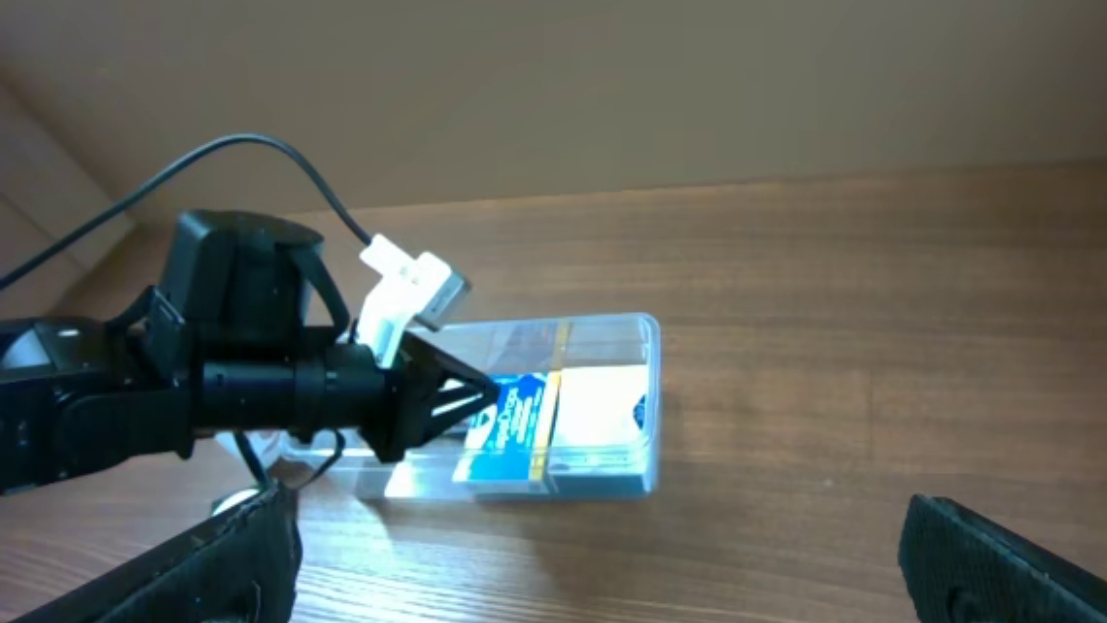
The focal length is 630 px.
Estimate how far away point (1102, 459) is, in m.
0.47
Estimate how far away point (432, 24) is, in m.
0.70
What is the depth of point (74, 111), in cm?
87.6
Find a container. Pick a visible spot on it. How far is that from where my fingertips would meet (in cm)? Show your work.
Where the fingertips would meet: at (614, 521), depth ~ 9.5 cm
Container: at (585, 358), depth ~ 54.9 cm
Ahead = object depth - fingertip depth = 54.9 - 9.5 = 45.4 cm
Right of the fingertips ~ -2.6 cm
Down from the fingertips ~ 2.4 cm
Total distance = sqrt(ahead**2 + right**2 + down**2) = sqrt(45.4**2 + (-2.6)**2 + 2.4**2) = 45.5 cm
